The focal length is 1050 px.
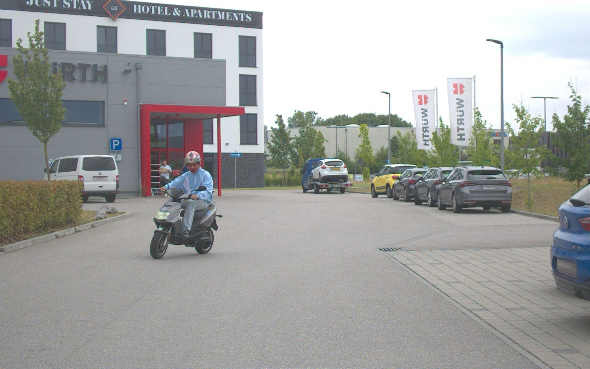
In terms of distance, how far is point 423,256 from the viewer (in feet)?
56.9

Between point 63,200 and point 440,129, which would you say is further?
point 440,129

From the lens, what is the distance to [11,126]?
46788mm

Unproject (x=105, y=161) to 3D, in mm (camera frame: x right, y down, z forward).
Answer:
(-7703, -784, 43275)

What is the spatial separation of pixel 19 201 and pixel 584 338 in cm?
1221

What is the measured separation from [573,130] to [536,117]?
7730 mm

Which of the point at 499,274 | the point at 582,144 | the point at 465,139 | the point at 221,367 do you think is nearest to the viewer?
the point at 221,367

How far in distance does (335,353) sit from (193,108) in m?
42.8

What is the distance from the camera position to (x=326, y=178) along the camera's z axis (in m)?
70.0

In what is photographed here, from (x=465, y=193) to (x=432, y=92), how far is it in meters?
35.1

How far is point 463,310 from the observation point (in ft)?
36.3

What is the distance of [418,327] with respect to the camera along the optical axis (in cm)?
982

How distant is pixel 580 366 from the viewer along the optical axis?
8.03 m

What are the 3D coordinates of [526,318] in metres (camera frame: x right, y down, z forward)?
(2.33, 1.36, 10.50)

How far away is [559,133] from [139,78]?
19.7 m

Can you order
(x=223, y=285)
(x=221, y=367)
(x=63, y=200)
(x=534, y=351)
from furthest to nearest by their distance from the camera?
(x=63, y=200) → (x=223, y=285) → (x=534, y=351) → (x=221, y=367)

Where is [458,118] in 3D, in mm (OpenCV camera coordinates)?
(9492, -3518, 60359)

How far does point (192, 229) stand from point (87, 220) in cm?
984

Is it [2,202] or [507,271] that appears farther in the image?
[2,202]

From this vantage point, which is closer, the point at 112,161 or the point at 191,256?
the point at 191,256

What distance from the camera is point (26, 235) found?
64.8 ft

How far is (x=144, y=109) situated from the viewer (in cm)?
4999

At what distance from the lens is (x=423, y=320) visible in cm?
1033
